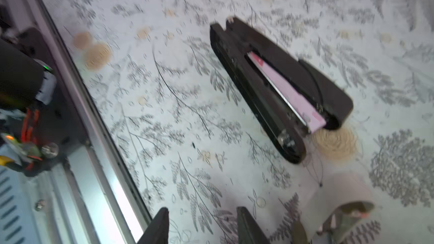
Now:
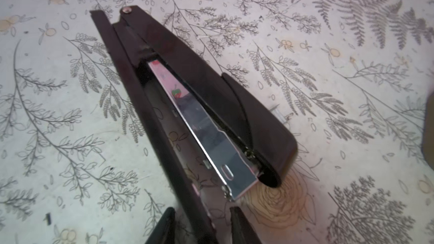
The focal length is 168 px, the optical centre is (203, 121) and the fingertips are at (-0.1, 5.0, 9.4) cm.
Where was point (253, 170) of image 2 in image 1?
[322, 118]
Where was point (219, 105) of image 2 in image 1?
[298, 79]
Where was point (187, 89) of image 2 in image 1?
[275, 70]
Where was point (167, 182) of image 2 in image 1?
[260, 128]
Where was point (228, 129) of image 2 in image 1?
[305, 93]
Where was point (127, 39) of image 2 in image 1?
[233, 39]
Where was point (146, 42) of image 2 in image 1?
[246, 41]
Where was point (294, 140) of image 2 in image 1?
[349, 100]
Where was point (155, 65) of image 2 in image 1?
[252, 55]
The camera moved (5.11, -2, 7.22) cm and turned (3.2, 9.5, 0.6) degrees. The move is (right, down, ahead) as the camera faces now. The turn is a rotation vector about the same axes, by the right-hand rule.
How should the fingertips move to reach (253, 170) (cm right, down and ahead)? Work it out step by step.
In image 1: (322, 118)
Lens distortion: small, but non-square pixels can throw off triangulation
Depth by eye ≈ 8.9 cm
Right of the camera ≈ 2.7 cm
Down from the camera ≈ 2.4 cm
Offset = (right, down, depth) − fingertips = (2.7, 2.4, 8.9) − (-0.1, 5.0, 9.4) = (2.8, -2.6, -0.5) cm
Is that point where the fingertips would close? no
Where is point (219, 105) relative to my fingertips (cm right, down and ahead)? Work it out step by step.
In image 1: (298, 79)
Lens distortion: small
Without the rotation = (298, 79) rotated by (-3.2, -9.5, -0.6) degrees = (263, 91)
Disparity in x = 263 − 219 = 44 px
Pixels from centre = 263 − 203 = 60 px
Depth = (focal length × move right − pixels from centre × move ahead) / disparity = (168 × 5.11 − 60 × 7.22) / 44 = (858.48 − 433.2) / 44 = 425.28 / 44 = 9.7 cm
Right of the camera = (x − centre x) × depth / focal length = (219 − 203) × 9.7 / 168 = 0.9 cm
Down from the camera = (y − centre y) × depth / focal length = (105 − 121) × 9.7 / 168 = -0.9 cm
Offset = (right, down, depth) − fingertips = (0.9, -0.9, 9.7) − (-0.1, 5.0, 9.4) = (1.0, -5.9, 0.3) cm
Is that point where the fingertips would close? no
